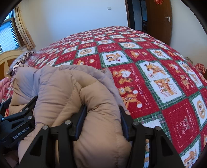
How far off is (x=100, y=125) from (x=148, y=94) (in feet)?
0.380

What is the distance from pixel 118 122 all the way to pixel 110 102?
0.026 m

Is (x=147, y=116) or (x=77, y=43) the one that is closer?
(x=147, y=116)

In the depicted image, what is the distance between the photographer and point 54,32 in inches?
53.85

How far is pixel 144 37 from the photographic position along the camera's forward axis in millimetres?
378

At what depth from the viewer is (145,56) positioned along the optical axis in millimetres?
226

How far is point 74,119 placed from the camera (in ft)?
0.259

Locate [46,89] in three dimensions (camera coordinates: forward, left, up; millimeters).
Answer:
(94, 79, -2)

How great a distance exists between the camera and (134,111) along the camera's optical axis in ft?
0.398

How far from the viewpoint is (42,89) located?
0.095 meters

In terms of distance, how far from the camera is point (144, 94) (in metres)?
0.138

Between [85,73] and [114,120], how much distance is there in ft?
0.287

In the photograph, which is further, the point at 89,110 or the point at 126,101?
the point at 126,101

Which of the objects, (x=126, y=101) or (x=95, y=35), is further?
(x=95, y=35)

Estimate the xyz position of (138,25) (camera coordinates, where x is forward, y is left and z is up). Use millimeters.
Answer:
(2652, -1799, 3068)

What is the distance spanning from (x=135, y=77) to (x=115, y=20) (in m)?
2.127

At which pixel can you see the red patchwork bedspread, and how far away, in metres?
(148, 64), 0.194 metres

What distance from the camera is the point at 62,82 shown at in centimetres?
10.5
